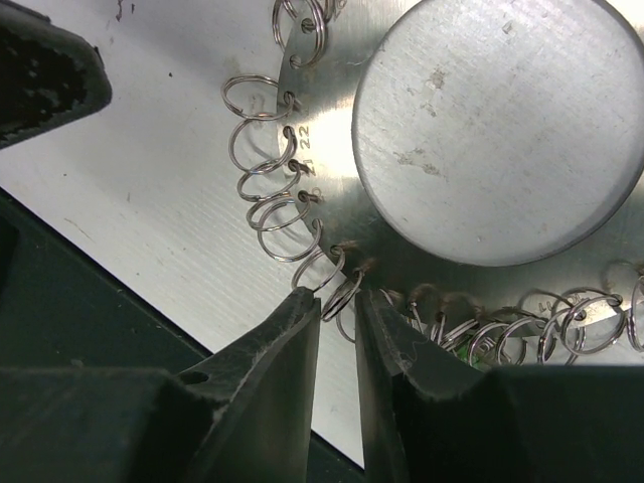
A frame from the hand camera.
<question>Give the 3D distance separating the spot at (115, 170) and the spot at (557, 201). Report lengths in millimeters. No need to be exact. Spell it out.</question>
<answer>One hundred seventy millimetres</answer>
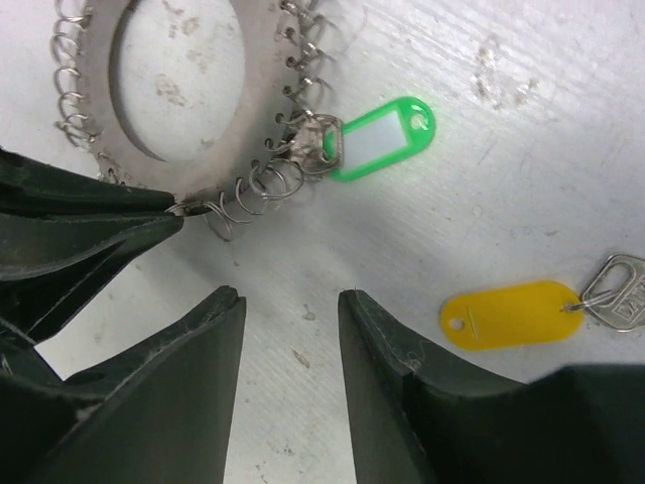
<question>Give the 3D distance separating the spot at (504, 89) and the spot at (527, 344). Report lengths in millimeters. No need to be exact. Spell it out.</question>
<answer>Ninety-two millimetres</answer>
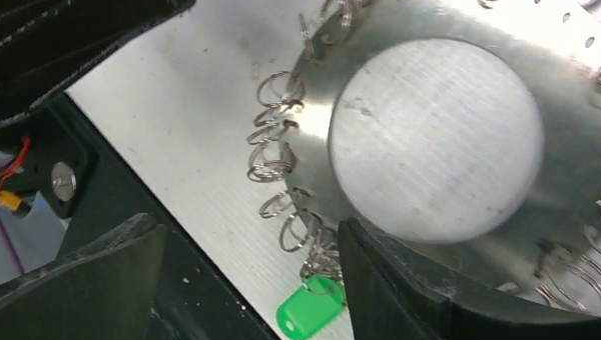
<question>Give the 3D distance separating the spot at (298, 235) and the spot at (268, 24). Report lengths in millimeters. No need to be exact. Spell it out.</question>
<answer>One hundred nine millimetres</answer>
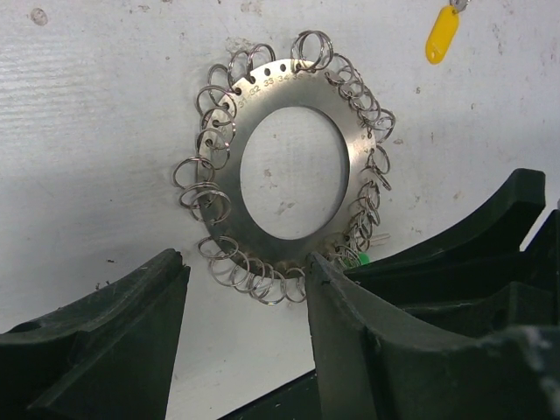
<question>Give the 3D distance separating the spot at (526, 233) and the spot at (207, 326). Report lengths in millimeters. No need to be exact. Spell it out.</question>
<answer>One hundred seventy-two millimetres</answer>
